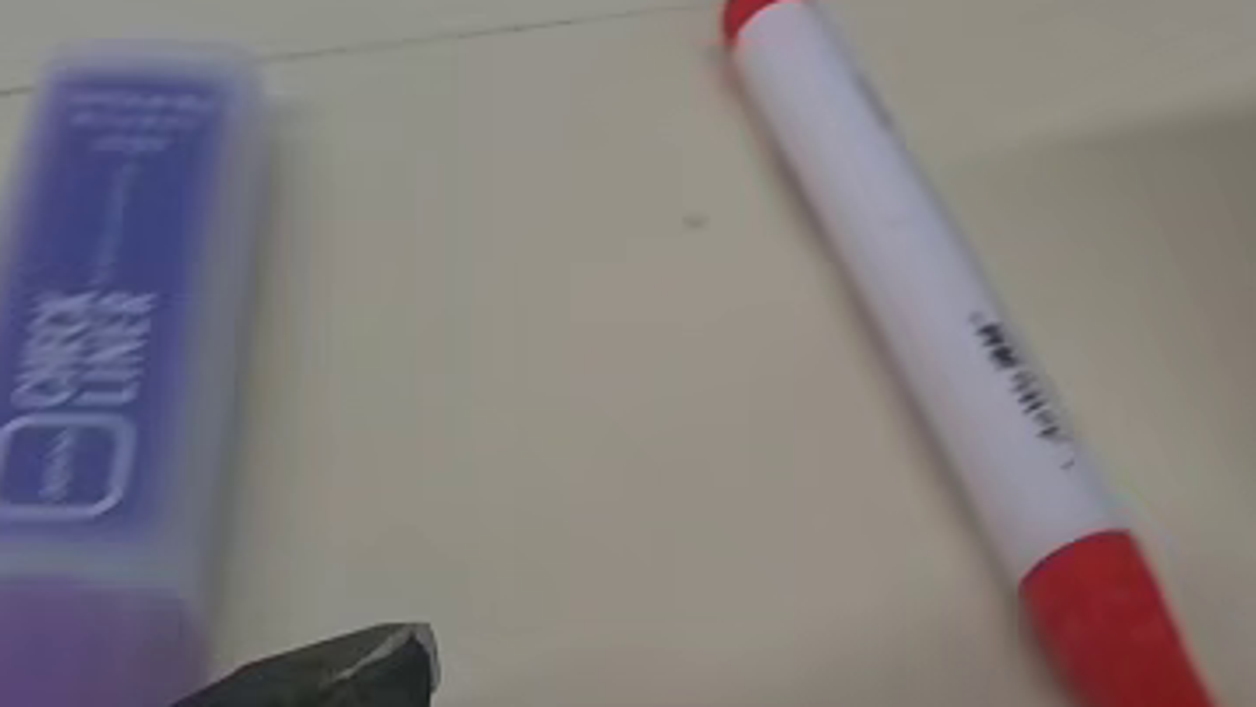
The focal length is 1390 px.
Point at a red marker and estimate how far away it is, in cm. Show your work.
Pixel: (988, 449)
Opposite edges: (934, 444), (1045, 385)
Apparent span = √((1045 - 934)² + (444 - 385)²) = 126 px
Real span ≈ 1.5 cm
Depth = focal length × real span / apparent span = 1390 × 1.5 / 126 = 16.5 cm
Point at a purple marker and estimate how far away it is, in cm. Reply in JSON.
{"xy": [29, 505], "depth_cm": 12.8}
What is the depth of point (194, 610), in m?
0.132
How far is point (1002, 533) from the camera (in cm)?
15.2
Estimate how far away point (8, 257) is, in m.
0.147
